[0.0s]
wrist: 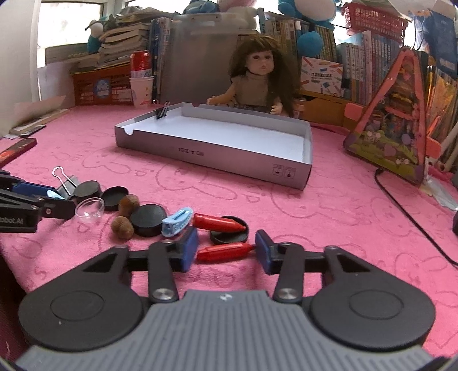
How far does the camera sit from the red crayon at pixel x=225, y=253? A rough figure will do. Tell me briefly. 15 cm from the camera.
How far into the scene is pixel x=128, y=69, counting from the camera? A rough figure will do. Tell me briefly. The depth is 58 cm.
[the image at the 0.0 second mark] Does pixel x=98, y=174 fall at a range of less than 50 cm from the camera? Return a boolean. true
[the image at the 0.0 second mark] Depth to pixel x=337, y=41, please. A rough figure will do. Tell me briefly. Maybe 48 cm.
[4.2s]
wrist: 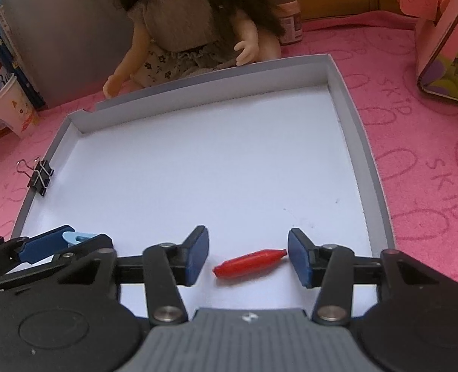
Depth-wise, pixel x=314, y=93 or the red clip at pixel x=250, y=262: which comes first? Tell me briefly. The nearer one is the red clip at pixel x=250, y=262.
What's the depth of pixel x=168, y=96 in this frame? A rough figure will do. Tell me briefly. Estimated at 27 cm.
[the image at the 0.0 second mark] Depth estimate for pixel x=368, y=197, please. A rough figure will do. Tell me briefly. The depth is 24 cm.
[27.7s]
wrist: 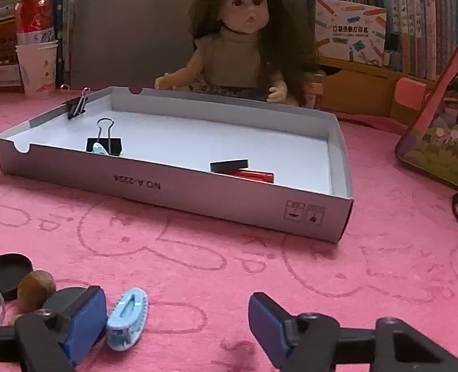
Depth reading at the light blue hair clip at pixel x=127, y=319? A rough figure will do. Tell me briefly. 15 cm, roughly.
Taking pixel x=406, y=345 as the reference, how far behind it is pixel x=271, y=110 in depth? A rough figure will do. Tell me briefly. About 36 cm.
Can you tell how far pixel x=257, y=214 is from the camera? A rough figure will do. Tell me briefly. Estimated at 25 cm.
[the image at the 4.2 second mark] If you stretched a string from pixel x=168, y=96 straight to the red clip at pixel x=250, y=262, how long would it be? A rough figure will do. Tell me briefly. About 18 cm, straight-line.
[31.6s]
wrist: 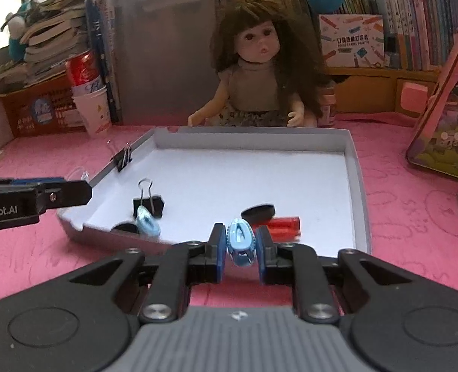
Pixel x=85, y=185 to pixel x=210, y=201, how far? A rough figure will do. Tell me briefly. Approximately 15 cm.
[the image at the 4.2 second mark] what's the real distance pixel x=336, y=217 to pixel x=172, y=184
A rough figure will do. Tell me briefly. They're about 13 cm apart.
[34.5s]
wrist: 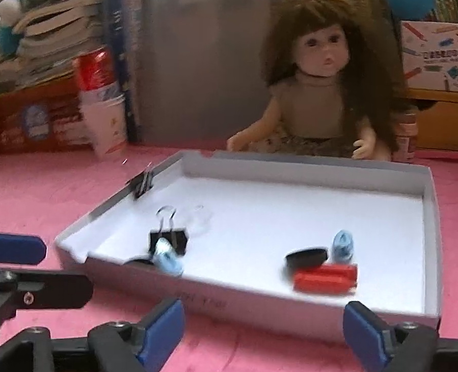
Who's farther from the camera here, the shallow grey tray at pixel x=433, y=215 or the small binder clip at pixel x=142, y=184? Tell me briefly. The small binder clip sits farther back.
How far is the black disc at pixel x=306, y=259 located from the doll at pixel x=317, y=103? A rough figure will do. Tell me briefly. 23 cm
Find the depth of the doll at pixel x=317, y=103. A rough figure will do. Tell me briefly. It's about 45 cm away.
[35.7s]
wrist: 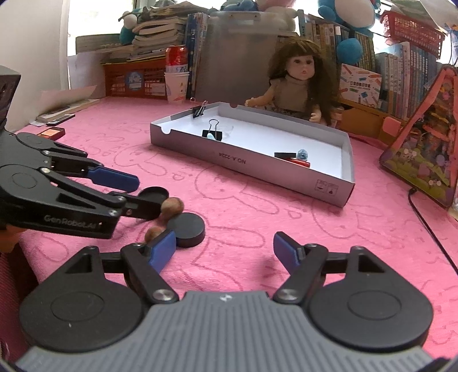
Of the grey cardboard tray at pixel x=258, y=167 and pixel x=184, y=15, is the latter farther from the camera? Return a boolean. true
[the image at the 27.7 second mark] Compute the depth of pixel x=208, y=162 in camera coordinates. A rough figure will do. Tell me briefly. Estimated at 35 cm.
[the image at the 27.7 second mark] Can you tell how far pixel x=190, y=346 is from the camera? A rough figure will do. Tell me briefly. The camera is 16 cm from pixel x=190, y=346.
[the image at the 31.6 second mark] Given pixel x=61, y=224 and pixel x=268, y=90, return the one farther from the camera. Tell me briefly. Looks like pixel x=268, y=90.
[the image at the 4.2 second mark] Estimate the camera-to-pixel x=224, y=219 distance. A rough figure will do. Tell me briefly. Close to 20 cm.
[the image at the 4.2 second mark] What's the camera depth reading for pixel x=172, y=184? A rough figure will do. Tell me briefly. It's roughly 23 cm from the lens.
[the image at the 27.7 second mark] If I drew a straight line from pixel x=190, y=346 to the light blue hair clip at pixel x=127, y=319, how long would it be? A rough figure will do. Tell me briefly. 3 cm or so.
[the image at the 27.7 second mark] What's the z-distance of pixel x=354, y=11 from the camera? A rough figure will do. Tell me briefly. Its depth is about 50 cm.
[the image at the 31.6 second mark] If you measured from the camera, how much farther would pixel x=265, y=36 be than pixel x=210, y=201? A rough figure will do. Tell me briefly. Pixel x=265, y=36 sits 5 cm further back.
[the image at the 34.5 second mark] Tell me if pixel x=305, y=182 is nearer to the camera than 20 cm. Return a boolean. false
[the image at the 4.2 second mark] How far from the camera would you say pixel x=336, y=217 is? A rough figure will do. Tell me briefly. About 17 cm.
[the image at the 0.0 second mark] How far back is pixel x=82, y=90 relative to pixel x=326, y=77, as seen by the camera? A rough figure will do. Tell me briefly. Roughly 20 cm farther from the camera.
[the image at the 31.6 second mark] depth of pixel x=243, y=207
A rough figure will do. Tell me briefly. About 30 cm from the camera.
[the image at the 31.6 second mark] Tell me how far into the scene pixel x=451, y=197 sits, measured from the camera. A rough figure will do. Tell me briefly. I'd say 25 cm.
